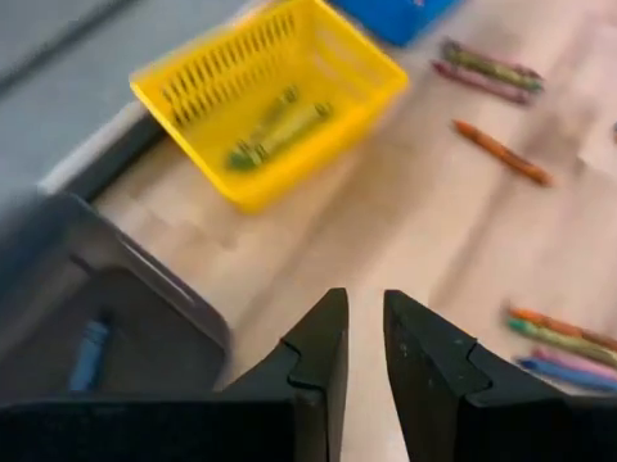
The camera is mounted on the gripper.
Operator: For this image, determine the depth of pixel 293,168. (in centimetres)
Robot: 26.5
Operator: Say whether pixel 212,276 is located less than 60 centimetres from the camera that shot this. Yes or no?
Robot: yes
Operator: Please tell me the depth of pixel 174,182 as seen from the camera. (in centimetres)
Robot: 30.9
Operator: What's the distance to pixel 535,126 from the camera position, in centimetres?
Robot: 34.4
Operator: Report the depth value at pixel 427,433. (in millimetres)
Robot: 72
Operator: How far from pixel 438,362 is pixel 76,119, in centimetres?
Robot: 147.7
